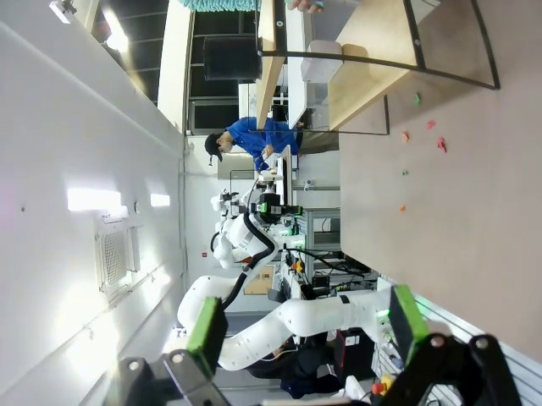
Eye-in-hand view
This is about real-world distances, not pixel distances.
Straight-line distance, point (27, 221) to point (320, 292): 2.23 meters.
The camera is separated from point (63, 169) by 2.11 meters.
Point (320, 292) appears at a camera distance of 2.36 meters.
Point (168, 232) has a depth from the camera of 5.58 meters.
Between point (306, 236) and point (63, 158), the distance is 2.05 meters.
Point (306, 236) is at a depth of 2.33 meters.
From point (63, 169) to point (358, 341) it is 2.69 meters.
